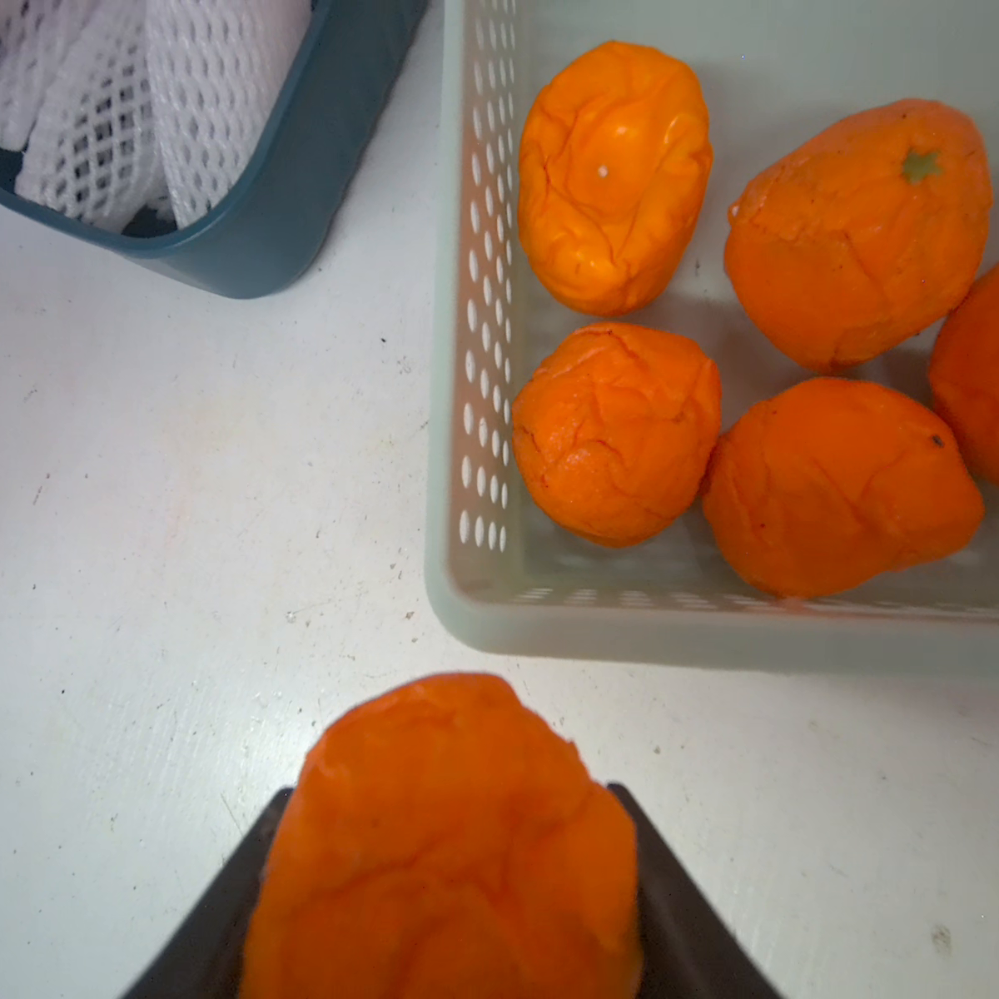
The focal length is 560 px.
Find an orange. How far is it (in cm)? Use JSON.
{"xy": [613, 161], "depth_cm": 18.2}
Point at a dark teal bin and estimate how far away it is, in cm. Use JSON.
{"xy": [247, 247], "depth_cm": 22.7}
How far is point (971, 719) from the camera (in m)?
0.179
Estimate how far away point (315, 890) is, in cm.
6.1
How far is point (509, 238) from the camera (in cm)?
21.5
